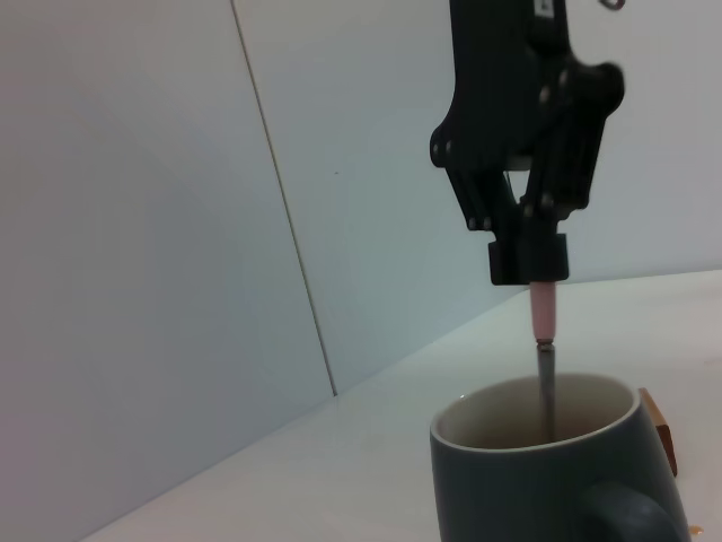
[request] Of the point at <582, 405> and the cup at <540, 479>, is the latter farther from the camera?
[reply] Nope
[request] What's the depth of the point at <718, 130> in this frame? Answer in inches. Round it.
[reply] The point at <718, 130> sits about 29in away.
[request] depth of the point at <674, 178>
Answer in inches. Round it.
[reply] Approximately 31in.
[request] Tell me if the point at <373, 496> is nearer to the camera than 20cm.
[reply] Nope
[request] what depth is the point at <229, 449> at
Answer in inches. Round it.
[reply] It's 22in away.
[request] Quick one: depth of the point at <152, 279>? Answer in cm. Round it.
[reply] Roughly 54cm.
